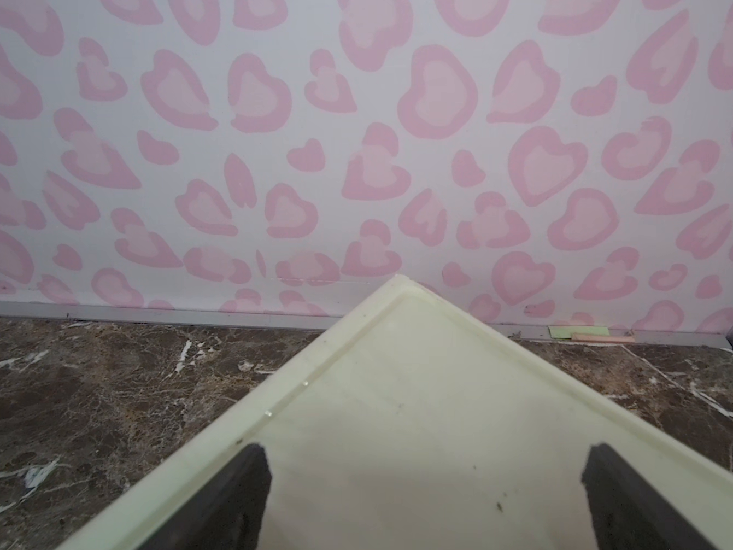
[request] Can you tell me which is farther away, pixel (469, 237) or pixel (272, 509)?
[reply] pixel (469, 237)
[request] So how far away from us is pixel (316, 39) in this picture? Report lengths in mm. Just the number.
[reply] 305
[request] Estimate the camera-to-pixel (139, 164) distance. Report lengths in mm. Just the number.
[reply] 404
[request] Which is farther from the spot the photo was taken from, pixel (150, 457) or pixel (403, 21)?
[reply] pixel (150, 457)
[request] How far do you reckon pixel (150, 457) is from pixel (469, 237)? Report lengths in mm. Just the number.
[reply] 351
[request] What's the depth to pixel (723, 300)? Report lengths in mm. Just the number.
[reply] 378
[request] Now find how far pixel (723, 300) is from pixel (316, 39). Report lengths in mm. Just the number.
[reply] 517
